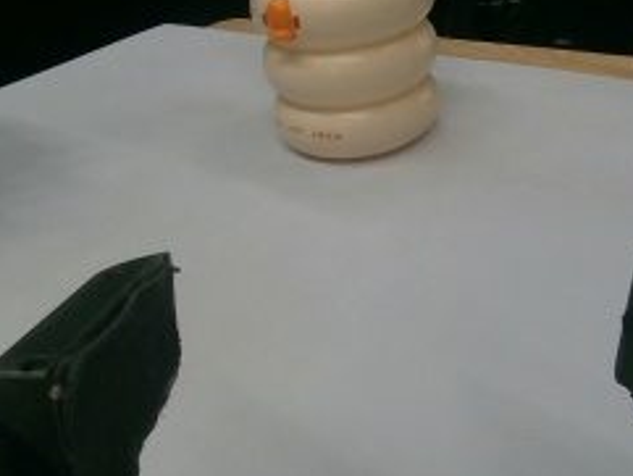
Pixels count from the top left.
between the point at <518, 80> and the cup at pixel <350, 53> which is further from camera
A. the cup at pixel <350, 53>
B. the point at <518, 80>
B
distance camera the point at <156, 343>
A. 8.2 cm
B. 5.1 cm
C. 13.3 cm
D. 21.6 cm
A
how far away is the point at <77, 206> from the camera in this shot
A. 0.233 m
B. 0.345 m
B
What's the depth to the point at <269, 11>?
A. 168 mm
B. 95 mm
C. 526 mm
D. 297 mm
D
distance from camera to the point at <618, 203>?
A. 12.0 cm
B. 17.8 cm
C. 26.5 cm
C
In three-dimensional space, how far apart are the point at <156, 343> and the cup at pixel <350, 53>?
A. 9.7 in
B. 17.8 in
A
